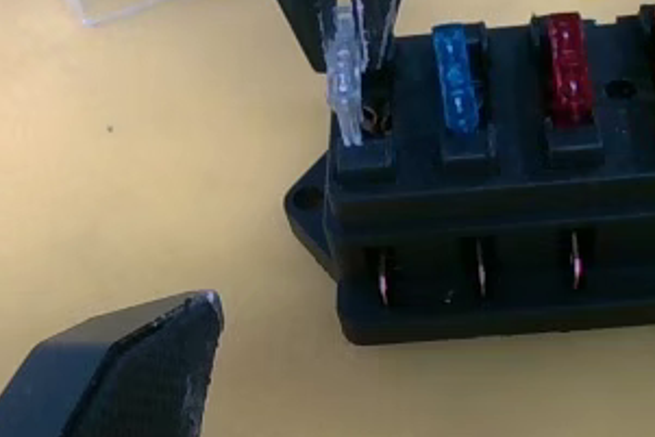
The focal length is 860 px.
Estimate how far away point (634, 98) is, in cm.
14.1
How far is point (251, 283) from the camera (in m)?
0.15
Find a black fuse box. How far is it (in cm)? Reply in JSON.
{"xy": [645, 211], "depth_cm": 13.7}
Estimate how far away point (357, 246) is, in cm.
13.6
